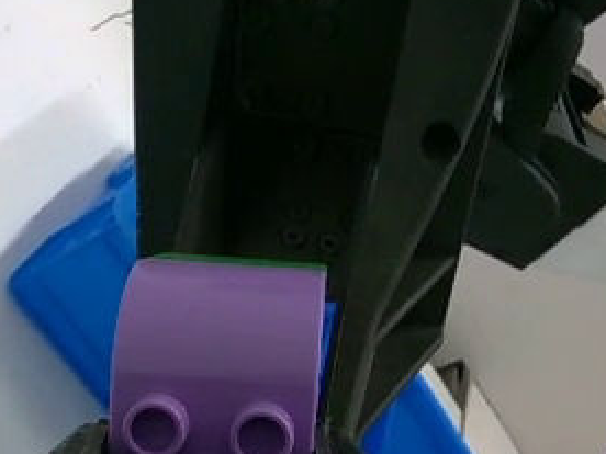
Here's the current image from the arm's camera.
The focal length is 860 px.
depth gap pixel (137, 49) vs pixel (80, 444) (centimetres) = 6
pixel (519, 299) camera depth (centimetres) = 92
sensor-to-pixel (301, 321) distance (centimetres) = 13
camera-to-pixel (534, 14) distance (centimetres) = 28
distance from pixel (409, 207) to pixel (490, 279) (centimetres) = 76
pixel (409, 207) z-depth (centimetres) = 18
